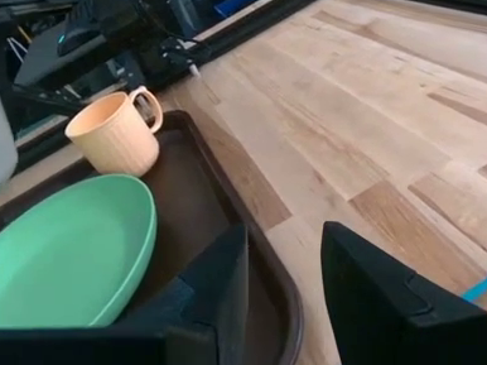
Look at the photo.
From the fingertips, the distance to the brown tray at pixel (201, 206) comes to 32.1 centimeters.
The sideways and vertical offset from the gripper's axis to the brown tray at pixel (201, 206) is 5.4 centimeters left and 13.0 centimeters down.
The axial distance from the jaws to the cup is 35.9 centimeters.
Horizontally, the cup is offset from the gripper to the left.
